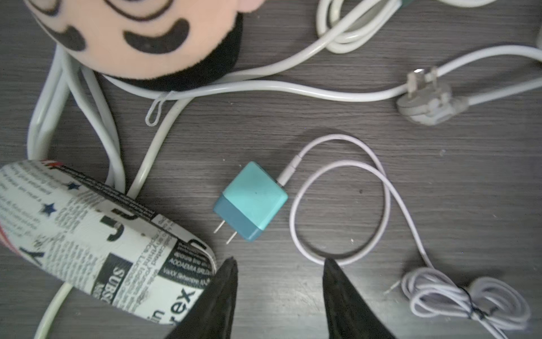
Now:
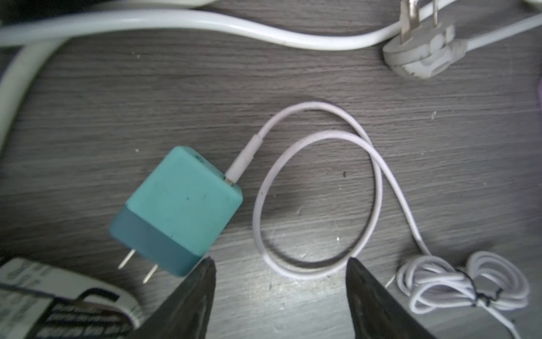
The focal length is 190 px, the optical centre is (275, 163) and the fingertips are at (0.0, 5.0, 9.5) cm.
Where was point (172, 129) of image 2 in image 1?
[245, 148]
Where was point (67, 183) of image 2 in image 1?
[184, 175]
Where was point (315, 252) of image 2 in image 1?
[333, 247]
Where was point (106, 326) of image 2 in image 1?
[201, 261]
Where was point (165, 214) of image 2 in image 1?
[242, 199]
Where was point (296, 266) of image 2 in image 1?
[318, 255]
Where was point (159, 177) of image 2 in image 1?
[240, 178]
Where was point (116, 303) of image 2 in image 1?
[205, 251]
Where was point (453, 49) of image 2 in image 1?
[454, 105]
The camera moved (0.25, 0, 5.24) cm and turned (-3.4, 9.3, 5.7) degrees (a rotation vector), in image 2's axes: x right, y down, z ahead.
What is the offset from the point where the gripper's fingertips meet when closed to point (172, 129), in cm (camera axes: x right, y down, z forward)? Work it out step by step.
In image 1: (245, 148)
Lens distortion: small
Without the rotation = (245, 148) rotated by (3.4, -9.3, -5.7) degrees = (210, 141)
Shift in x = 210 - 172 = 38 px
Pixels from centre = 210 - 275 = -65 px
Depth = (focal length * move right - pixels from centre * move ahead) / shift = (190 * 0.25 - (-65) * 5.24) / 38 = (47.5 - (-340.6)) / 38 = 388.1 / 38 = 10.2 cm
Right of the camera = (x - centre x) * depth / focal length = (172 - 275) * 10.2 / 190 = -5.5 cm
Down from the camera = (y - centre y) * depth / focal length = (129 - 163) * 10.2 / 190 = -1.8 cm
From the fingertips = (right, down, depth) - fingertips = (-5.5, -1.8, 10.2) - (0.0, 5.0, 9.5) = (-5.5, -6.8, 0.7) cm
If I closed now, would that point be between the fingertips? no
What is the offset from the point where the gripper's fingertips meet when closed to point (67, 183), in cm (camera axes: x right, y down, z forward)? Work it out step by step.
In image 1: (184, 175)
Lens distortion: small
Without the rotation = (184, 175) rotated by (3.4, -9.3, -5.7) degrees = (144, 176)
Shift in x = 144 - 67 = 77 px
Pixels from centre = 144 - 275 = -131 px
Depth = (focal length * move right - pixels from centre * move ahead) / shift = (190 * 0.25 - (-131) * 5.24) / 77 = (47.5 - (-686.44)) / 77 = 733.94 / 77 = 9.5 cm
Right of the camera = (x - centre x) * depth / focal length = (67 - 275) * 9.5 / 190 = -10.4 cm
Down from the camera = (y - centre y) * depth / focal length = (183 - 163) * 9.5 / 190 = 1.0 cm
From the fingertips = (right, down, depth) - fingertips = (-10.4, 1.0, 9.5) - (0.0, 5.0, 9.5) = (-10.4, -4.0, 0.0) cm
If I closed now, would that point be between the fingertips? no
